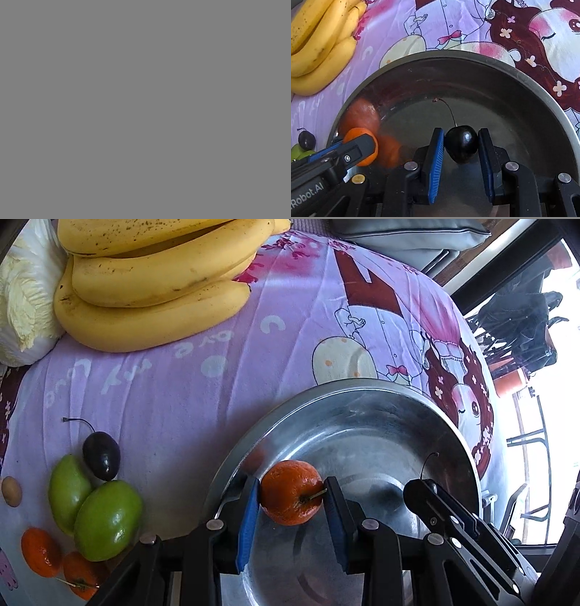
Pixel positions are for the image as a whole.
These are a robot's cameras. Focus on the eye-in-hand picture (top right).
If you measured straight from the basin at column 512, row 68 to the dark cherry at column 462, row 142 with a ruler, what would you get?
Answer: Around 6.4 centimeters.
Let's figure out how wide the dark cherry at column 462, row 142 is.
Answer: It measures about 2.4 centimeters.
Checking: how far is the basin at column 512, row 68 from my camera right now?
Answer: About 12.5 centimeters from the camera.
